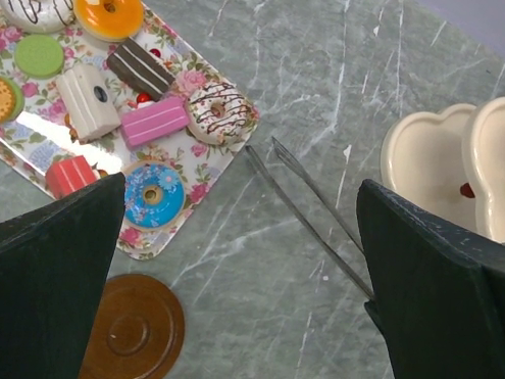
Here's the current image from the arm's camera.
[request] What vertical direction in the picture is the orange doughnut from the floral tray at <34, 140>, up or down?
A. up
B. down
[reply] A
[request] What direction should the gripper shift laterally to get farther from the floral tray at <34, 140>?
A. left
B. right
[reply] B
[request] Alignment check: must the orange doughnut move left or right in the picture to be in line with the fixed gripper?
A. left
B. right
[reply] B
